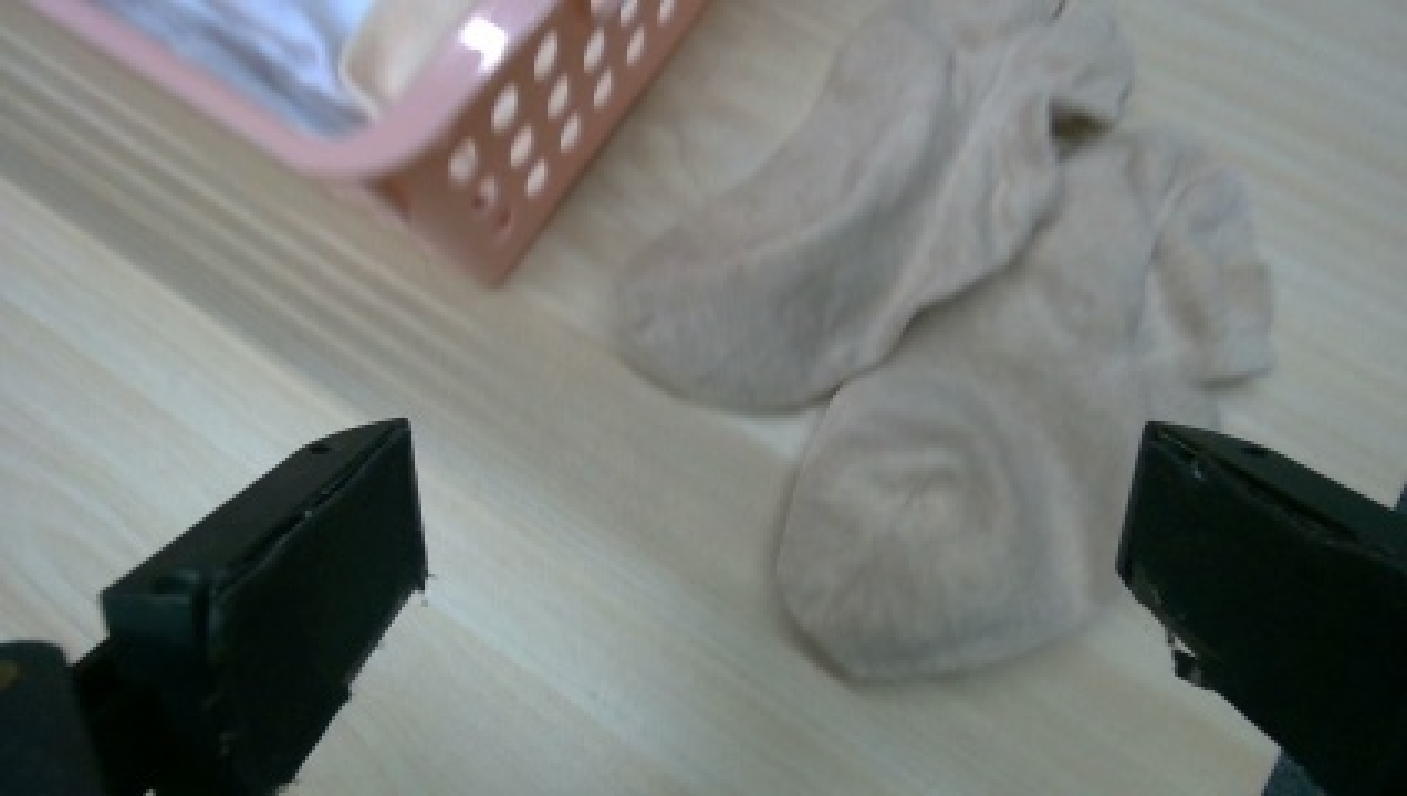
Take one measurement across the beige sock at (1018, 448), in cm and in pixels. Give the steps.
Actual size ≈ 16.4 cm
Opposite edges: (822, 645), (1246, 221)
Apparent size = √((1246 - 822)² + (645 - 221)²) = 600 px
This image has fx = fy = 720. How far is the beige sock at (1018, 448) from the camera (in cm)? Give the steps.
Depth = focal length × actual size / apparent size = 720 × 16.4 / 600 = 19.7 cm
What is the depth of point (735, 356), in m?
0.194
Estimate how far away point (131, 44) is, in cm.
12.3
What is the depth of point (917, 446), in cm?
18.8
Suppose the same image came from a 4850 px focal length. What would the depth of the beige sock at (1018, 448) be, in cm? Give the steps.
Depth = focal length × actual size / apparent size = 4850 × 16.4 / 600 = 132.6 cm
